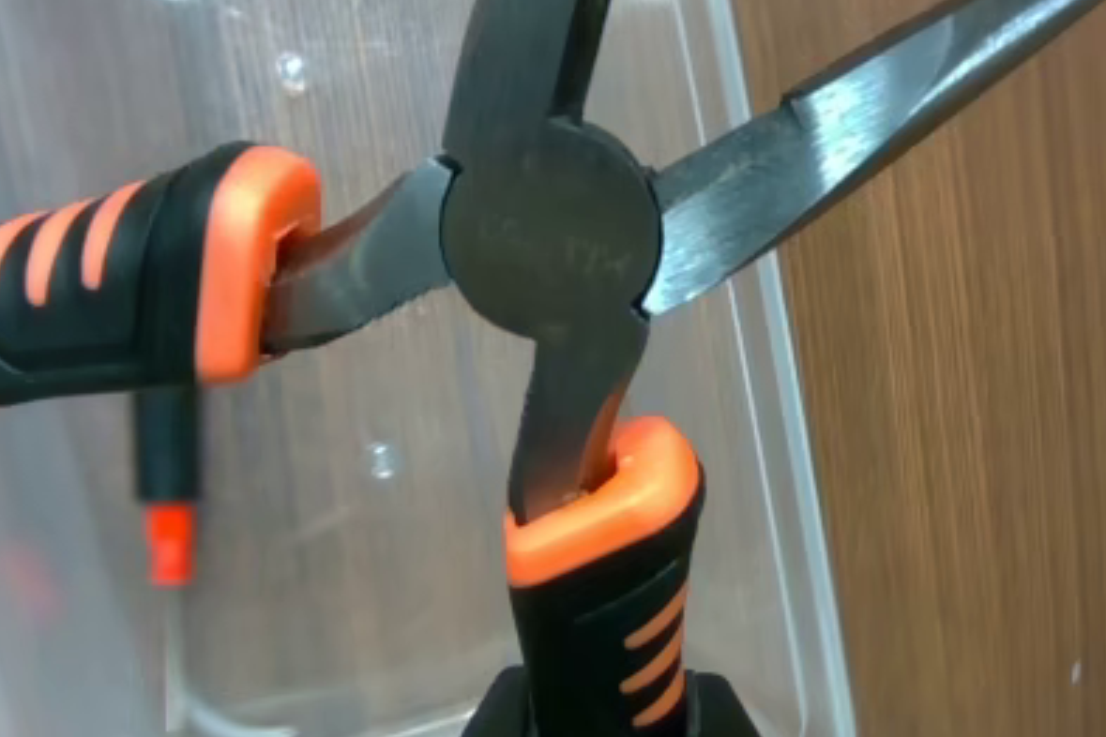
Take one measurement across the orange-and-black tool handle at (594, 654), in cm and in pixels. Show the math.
Physical size ~ 1.3 cm
Edge pixels: (522, 654), (682, 654)
Size in pixels = 682 - 522 = 160 px
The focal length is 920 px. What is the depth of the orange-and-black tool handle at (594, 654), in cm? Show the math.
Distance = focal length * physical size / size in pixels = 920 * 1.3 / 160 = 7.5 cm
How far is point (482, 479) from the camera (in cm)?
28.9
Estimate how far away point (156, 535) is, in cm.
25.7
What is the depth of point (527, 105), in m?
0.067
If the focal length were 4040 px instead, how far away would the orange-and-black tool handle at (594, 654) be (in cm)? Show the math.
Distance = focal length * physical size / size in pixels = 4040 * 1.3 / 160 = 32.8 cm
